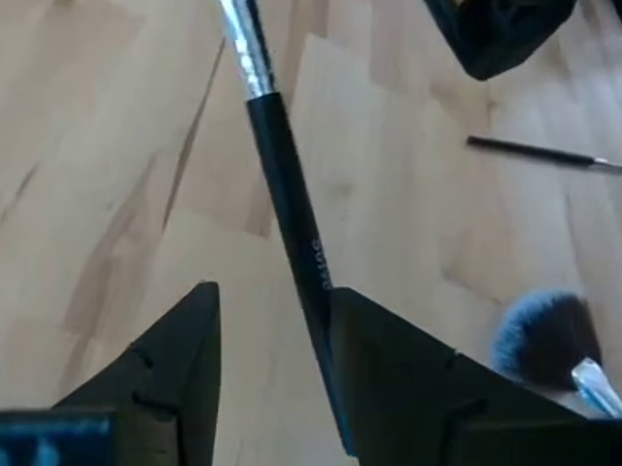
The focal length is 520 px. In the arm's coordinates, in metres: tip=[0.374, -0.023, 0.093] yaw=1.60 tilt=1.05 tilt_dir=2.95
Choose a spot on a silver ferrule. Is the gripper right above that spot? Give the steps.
Silver ferrule: pixel (595, 389)
Where the gripper would land: (181, 417)
Gap right in the image ≈ 0.182 m
Gap up in the image ≈ 0.027 m
Image right, in the arm's axes = (cos(yaw), sin(yaw)) = (cos(1.60), sin(1.60)) = (-0.029, 1.000)
Image up, in the arm's axes = (-sin(yaw), cos(yaw)) = (-1.000, -0.029)
Move = gap right × image right + gap up × image up = 0.182 × (-0.029, 1.000) + 0.027 × (-1.000, -0.029) = (-0.032, 0.181) m
Goal = tip + move = (0.374, -0.023) + (-0.032, 0.181) = (0.342, 0.158) m
Length of the move = √((-0.032)² + 0.181²) = 0.184 m
Lined up (within 0.02 m)? 0.184 ≥ 0.02, so no
